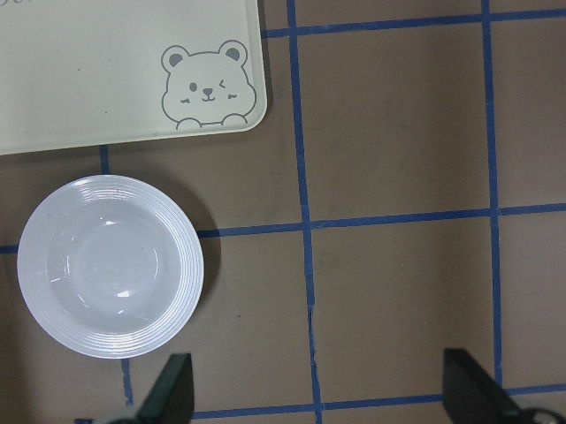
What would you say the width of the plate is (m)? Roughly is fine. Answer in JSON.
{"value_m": 0.22}
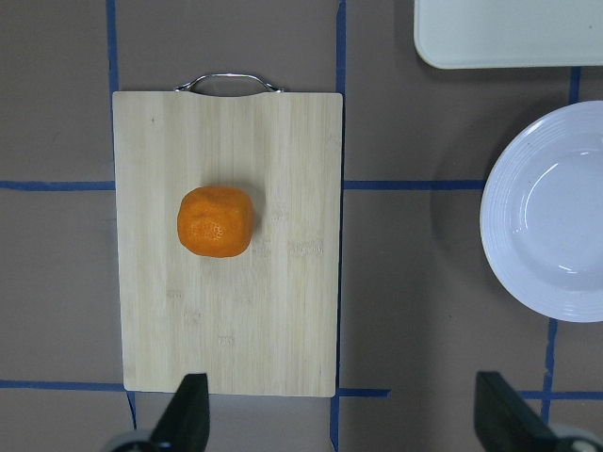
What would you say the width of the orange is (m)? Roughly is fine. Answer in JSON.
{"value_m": 0.07}
